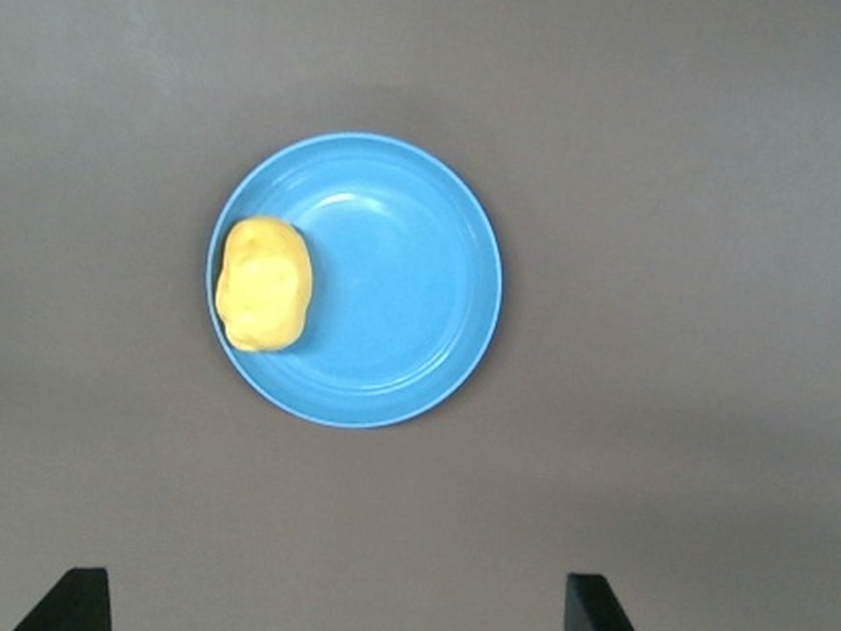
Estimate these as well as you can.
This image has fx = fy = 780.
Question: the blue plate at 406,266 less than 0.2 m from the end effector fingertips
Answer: no

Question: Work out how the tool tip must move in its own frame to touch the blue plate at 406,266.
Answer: 0.021 m right, 0.045 m up and 0.380 m forward

